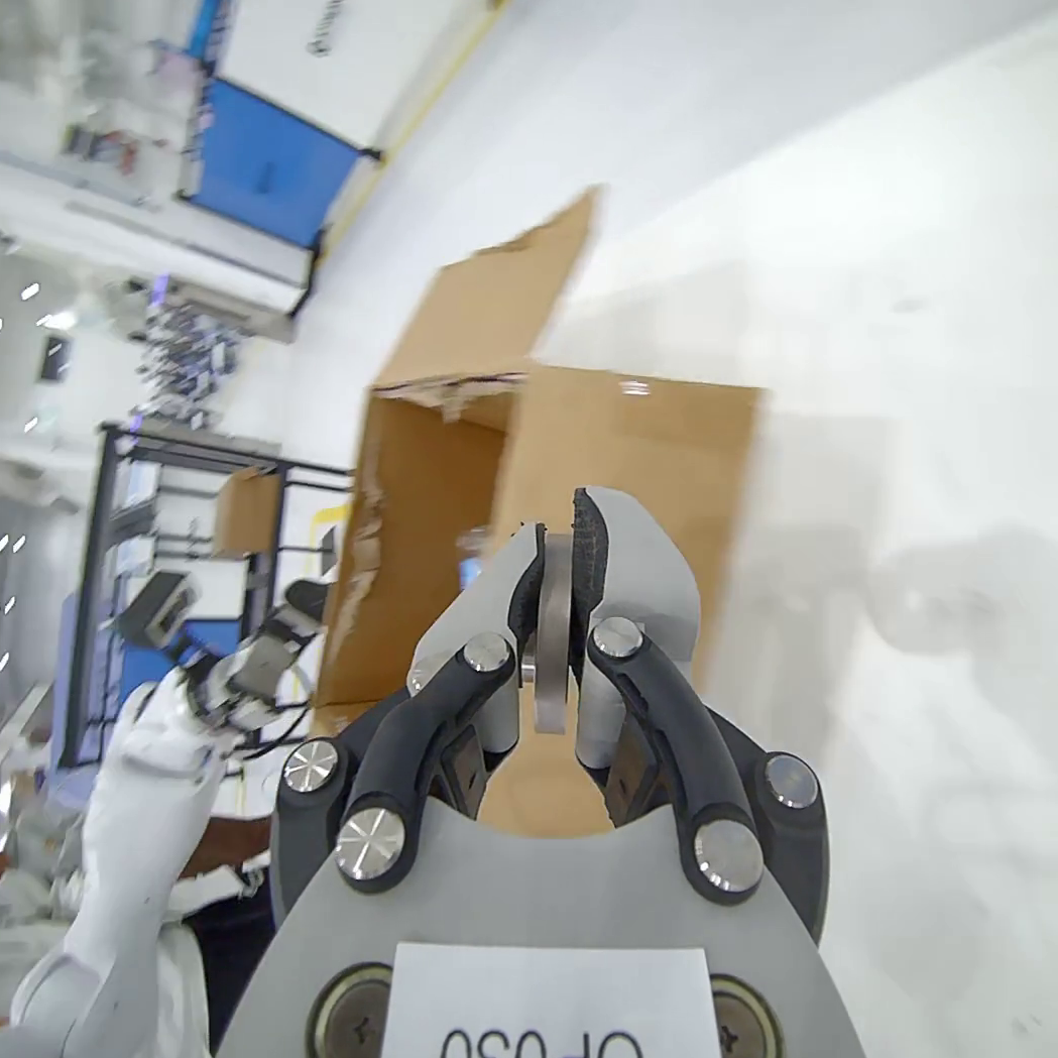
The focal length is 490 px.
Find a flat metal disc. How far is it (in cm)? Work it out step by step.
Pixel: (551, 647)
Edges: (550, 734), (554, 534)
Size in the image = sqrt((554 - 550)**2 + (734 - 534)**2) = 200 px
True size ~ 4.5 cm
Distance = focal length * true size / size in the image = 490 * 4.5 / 200 = 11.0 cm
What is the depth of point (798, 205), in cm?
31.8
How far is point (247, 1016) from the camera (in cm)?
4.6
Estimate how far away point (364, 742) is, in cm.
7.5
